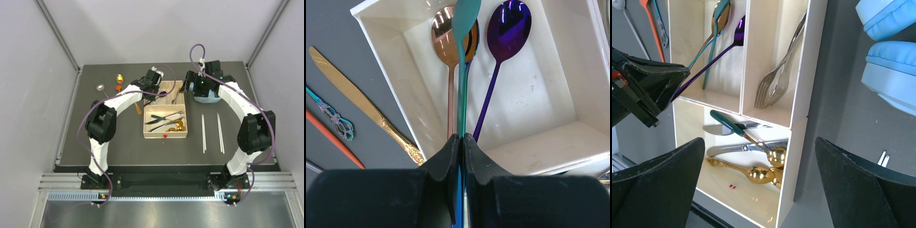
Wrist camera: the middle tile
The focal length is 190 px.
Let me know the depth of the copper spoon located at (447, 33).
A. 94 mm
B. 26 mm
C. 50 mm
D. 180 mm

D

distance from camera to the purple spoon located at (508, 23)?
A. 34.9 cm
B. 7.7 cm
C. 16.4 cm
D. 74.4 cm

C

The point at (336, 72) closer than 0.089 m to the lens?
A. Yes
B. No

B

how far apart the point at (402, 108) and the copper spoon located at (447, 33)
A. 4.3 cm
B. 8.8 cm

B

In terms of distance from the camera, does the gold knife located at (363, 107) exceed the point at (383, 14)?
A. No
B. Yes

B

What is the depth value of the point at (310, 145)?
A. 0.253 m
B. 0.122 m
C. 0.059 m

A

